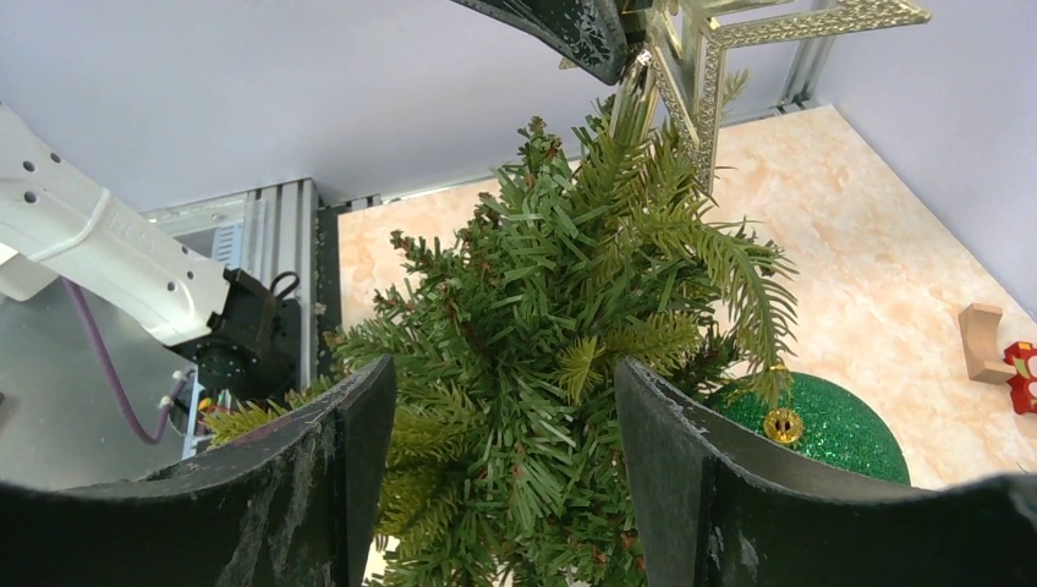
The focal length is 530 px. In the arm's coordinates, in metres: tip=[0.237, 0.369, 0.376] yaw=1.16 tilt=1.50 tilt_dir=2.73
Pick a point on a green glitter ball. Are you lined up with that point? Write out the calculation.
Green glitter ball: pixel (848, 440)
Going straight down, the gripper lands at: (516, 444)
Error right in the picture ~ 0.112 m
Error up in the picture ~ -0.008 m
Picture right, in the arm's axes = (cos(yaw), sin(yaw)) = (cos(1.16), sin(1.16)) = (0.399, 0.917)
Picture up, in the arm's axes = (-sin(yaw), cos(yaw)) = (-0.917, 0.399)
Move = error right * picture right + error up * picture up = 0.112 * (0.399, 0.917) + (-0.008) * (-0.917, 0.399) = (0.052, 0.100) m
Goal = tip + move = (0.237, 0.369) + (0.052, 0.100) = (0.289, 0.469) m
Distance to move = sqrt(0.052**2 + 0.100**2) = 0.113 m
Lined up (within 0.02 m)? 0.113 >= 0.02, so no
